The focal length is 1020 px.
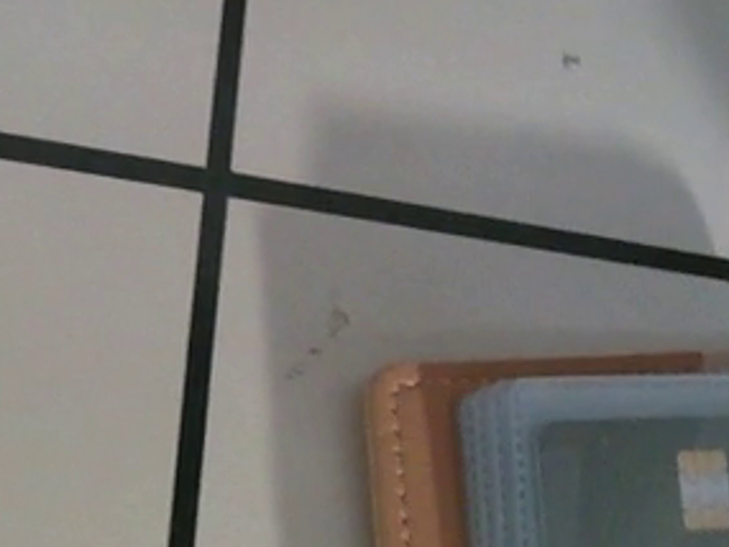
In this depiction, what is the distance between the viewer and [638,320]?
172 mm

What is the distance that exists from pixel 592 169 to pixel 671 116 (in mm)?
19

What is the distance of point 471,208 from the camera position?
16.3 cm

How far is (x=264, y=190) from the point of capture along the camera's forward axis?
0.150m

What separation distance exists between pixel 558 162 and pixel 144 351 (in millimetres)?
75

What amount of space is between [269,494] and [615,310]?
64 millimetres

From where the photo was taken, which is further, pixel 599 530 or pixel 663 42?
pixel 663 42

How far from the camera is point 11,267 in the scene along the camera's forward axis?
0.436 ft

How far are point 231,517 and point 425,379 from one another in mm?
36

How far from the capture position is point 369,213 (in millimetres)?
156

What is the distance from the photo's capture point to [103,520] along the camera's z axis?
132mm

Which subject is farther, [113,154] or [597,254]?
[597,254]

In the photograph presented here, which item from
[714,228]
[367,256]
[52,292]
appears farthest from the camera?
[714,228]

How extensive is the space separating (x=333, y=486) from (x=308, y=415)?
1.1cm

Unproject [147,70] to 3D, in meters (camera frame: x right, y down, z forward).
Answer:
(-0.032, -0.030, 0.146)

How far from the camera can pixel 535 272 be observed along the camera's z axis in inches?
6.52

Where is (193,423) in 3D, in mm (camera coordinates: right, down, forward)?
(-24, 21, 139)

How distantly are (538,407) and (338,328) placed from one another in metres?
0.030

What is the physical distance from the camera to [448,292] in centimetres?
15.9

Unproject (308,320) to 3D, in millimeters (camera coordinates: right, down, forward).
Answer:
(-8, 7, 149)

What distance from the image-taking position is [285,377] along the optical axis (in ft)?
0.479

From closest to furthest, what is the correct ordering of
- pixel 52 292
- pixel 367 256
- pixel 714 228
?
pixel 52 292, pixel 367 256, pixel 714 228
